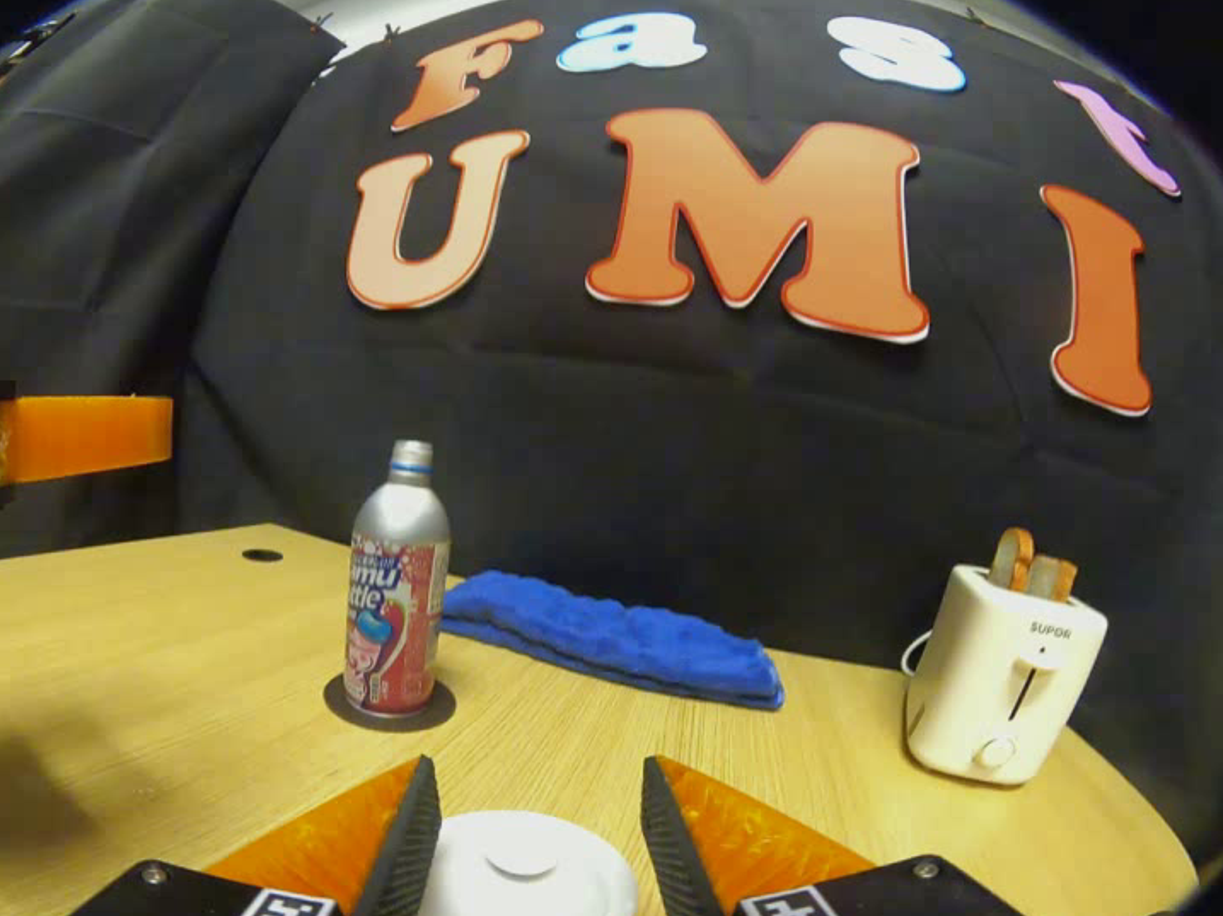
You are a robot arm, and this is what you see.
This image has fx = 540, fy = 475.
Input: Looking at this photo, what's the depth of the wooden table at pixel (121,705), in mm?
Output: Close to 274 millimetres.
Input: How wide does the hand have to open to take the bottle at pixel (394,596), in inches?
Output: I'd say 2.4 inches.
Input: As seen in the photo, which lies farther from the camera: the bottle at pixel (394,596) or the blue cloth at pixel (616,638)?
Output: That's the blue cloth.
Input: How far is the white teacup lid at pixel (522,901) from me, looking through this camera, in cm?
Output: Somewhere near 13.2 centimetres.
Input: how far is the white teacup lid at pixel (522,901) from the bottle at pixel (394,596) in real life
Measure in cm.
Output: Best guess: 23.0 centimetres.
